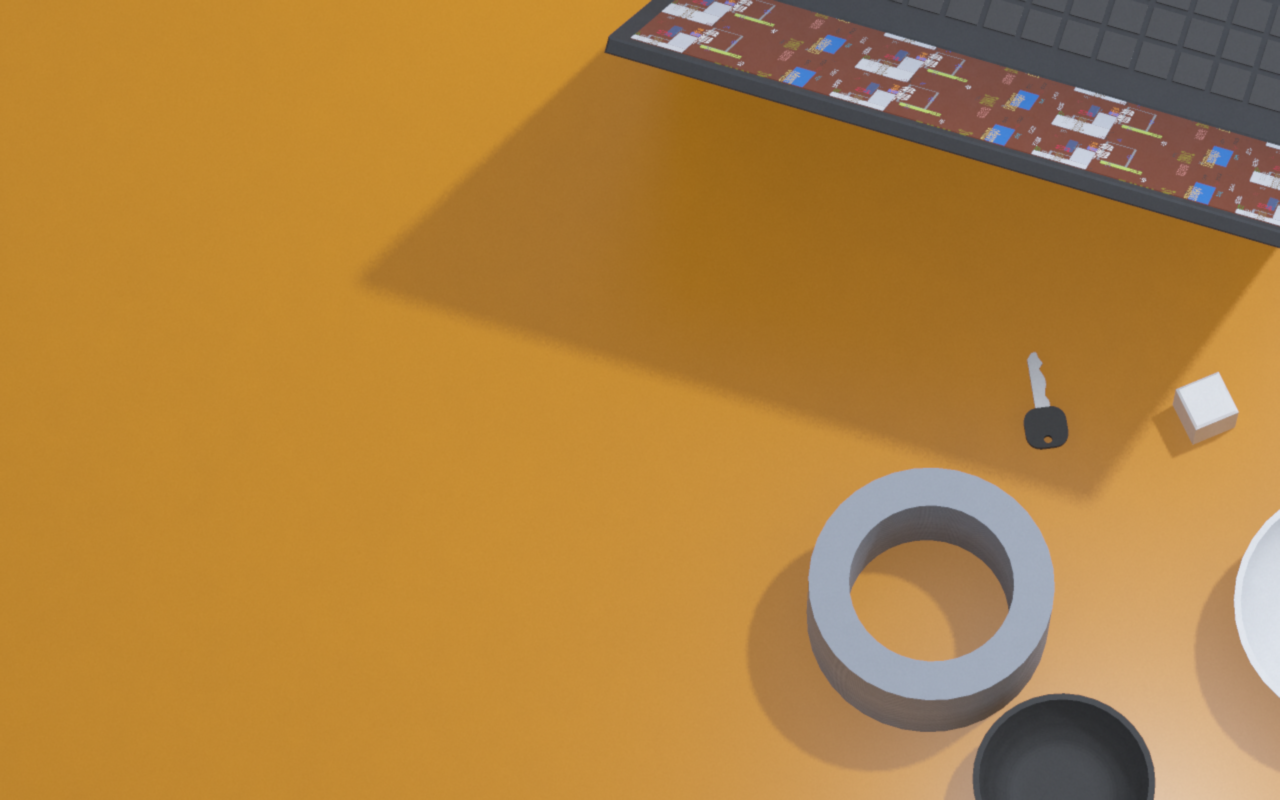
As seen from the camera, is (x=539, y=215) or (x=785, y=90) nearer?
(x=785, y=90)

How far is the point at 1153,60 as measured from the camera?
2826 mm

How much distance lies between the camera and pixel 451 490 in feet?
9.06

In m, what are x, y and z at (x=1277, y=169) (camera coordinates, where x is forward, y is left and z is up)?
(2.745, -0.299, 0.108)

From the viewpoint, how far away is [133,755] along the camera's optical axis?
271.7 centimetres

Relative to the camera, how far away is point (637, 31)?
105.51 inches

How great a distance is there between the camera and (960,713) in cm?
269.8

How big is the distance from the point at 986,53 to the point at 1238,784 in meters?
0.38

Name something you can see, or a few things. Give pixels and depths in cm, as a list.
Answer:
- cube (1205, 408): 275.1 cm

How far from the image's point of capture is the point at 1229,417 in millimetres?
2753

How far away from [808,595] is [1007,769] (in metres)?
0.12

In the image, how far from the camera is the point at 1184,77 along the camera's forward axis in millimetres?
2822

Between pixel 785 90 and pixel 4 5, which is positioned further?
pixel 4 5

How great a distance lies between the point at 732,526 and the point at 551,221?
0.18 meters

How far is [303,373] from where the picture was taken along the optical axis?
2.79 meters

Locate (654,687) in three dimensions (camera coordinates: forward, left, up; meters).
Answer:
(2.727, -0.007, -0.134)

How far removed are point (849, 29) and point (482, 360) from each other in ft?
0.78

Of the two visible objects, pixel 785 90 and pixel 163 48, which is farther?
pixel 163 48
